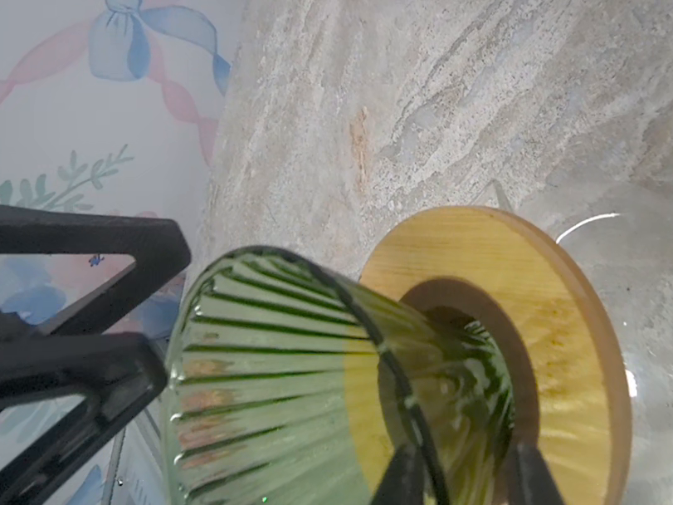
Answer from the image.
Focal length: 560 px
Question: is the spot at pixel (x=245, y=468) nearer to camera compared to the spot at pixel (x=103, y=73)
Answer: yes

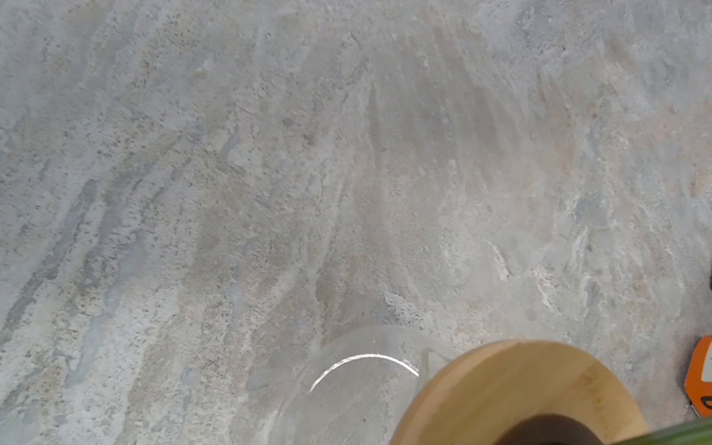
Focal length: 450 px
Question: is the spot at pixel (x=599, y=102) nearer to camera compared to the spot at pixel (x=375, y=61)
Answer: no

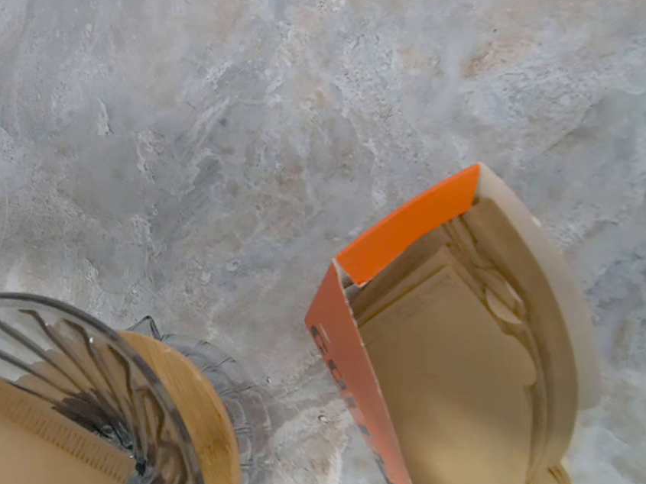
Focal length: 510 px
Question: is the spot at pixel (x=469, y=372) nearer to camera compared to the spot at pixel (x=456, y=50)
Answer: yes

